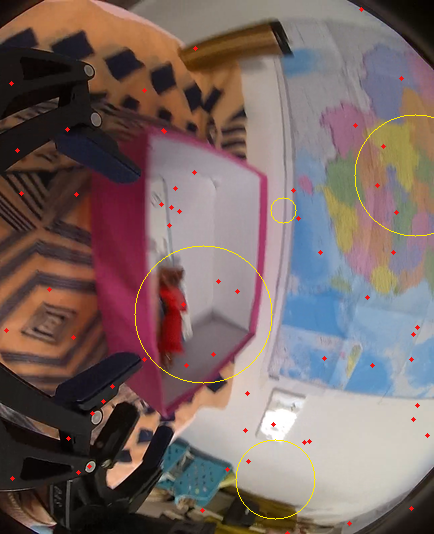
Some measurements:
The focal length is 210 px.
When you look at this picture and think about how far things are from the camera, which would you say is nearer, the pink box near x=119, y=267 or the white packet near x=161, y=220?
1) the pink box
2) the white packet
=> 1)
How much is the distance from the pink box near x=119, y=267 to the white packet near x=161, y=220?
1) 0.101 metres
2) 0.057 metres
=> 1)
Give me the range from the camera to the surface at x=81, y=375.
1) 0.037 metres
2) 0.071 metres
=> 2)
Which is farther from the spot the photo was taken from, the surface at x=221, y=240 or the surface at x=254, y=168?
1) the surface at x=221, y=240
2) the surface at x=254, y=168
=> 1)
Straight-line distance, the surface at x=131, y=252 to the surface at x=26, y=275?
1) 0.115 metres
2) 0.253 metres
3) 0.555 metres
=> 1)
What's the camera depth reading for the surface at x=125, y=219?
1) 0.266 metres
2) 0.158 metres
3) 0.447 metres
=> 2)
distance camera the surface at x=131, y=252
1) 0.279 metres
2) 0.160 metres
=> 2)
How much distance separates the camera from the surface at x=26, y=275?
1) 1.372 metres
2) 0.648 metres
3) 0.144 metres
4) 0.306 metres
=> 3)
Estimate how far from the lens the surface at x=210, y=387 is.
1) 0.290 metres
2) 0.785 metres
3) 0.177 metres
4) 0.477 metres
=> 4)
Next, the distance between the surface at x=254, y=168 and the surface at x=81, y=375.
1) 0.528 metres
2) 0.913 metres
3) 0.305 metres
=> 3)
